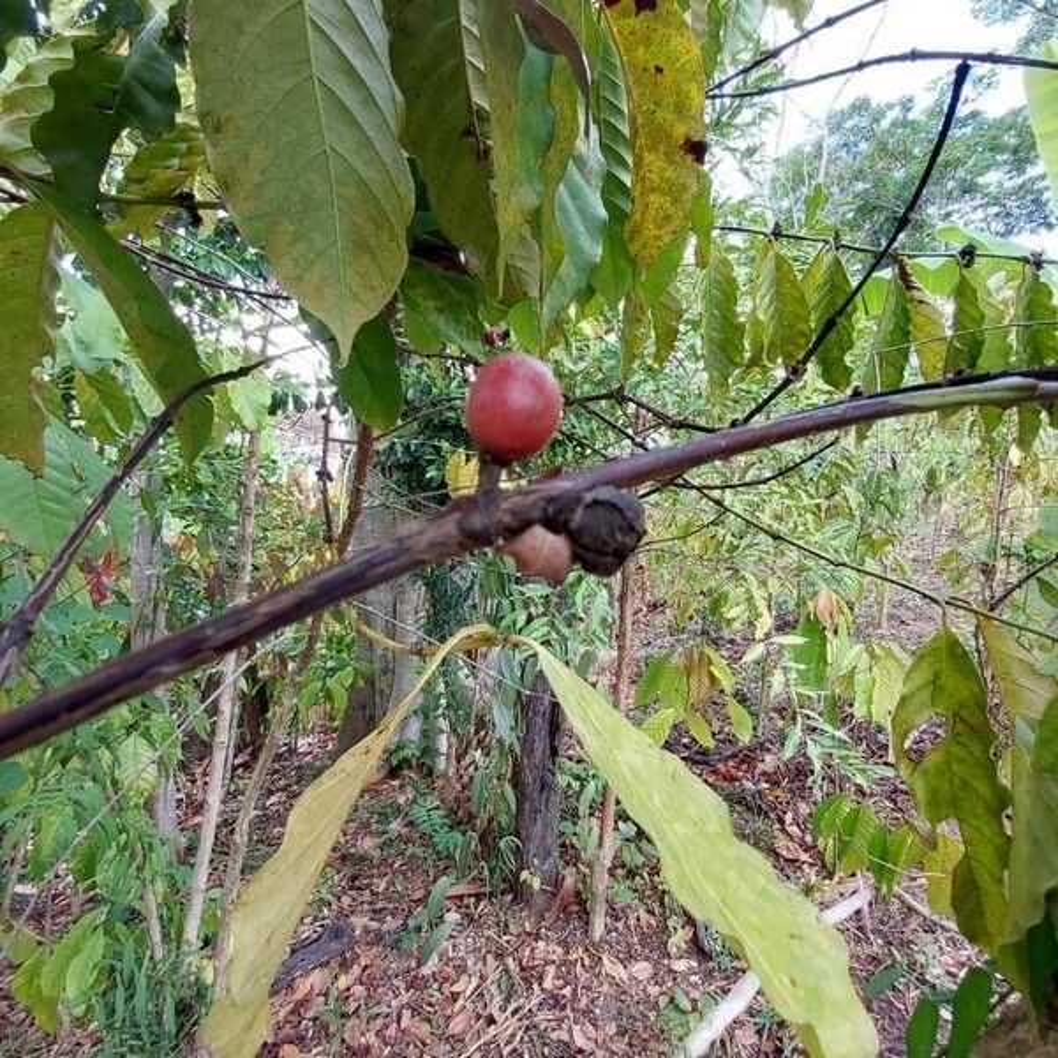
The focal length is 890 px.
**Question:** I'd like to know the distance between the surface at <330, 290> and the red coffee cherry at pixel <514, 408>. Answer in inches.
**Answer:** 1.9

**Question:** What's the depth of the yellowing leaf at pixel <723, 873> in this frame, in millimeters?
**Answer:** 139

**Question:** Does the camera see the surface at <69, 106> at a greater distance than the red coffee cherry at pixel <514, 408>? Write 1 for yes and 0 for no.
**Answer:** 1

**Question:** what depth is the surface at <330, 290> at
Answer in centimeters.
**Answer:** 15.0

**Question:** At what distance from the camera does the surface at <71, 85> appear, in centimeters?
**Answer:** 19.0

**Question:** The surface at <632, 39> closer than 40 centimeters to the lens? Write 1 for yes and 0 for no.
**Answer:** 1

